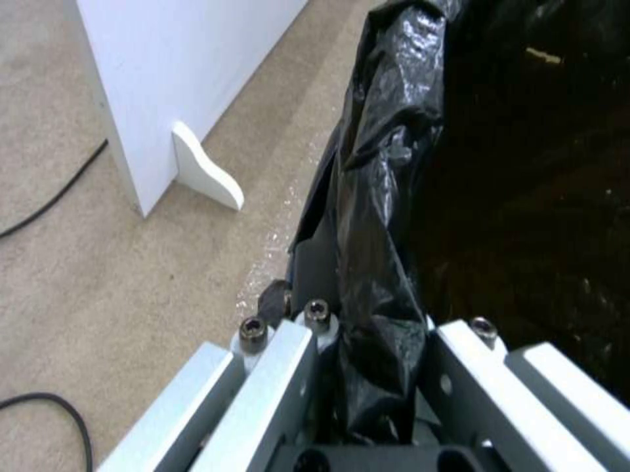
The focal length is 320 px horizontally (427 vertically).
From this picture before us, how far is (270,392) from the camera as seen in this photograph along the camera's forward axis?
72 mm

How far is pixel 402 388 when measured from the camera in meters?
0.08

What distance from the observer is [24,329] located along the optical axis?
483 millimetres

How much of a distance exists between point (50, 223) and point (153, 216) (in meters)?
0.17

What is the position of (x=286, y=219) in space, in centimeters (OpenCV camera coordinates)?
(-5.6, -2.5, 66.0)

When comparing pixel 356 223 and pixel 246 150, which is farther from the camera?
pixel 246 150

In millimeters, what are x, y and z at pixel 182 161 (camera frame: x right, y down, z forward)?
(-252, -106, 613)

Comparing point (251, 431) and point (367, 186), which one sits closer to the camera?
point (251, 431)

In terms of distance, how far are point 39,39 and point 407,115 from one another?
1.04 meters

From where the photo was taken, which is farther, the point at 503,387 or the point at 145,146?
the point at 145,146

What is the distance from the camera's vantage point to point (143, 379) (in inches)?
18.89

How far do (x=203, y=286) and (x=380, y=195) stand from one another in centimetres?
52.3

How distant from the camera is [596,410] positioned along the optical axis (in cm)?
6.5

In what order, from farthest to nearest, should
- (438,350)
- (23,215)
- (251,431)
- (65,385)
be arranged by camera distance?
(23,215), (65,385), (438,350), (251,431)

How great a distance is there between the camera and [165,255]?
0.58 metres

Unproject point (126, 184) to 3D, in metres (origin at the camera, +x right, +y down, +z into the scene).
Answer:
(-0.314, -0.064, 0.535)

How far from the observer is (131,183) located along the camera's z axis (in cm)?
52.6

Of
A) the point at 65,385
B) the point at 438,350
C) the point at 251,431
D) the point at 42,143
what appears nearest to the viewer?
the point at 251,431

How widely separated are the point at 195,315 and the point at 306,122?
451 mm

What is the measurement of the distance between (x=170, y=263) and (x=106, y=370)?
0.521ft

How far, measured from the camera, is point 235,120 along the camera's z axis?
0.76 m

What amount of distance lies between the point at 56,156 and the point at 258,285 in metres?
0.46

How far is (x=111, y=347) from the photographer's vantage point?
1.614ft
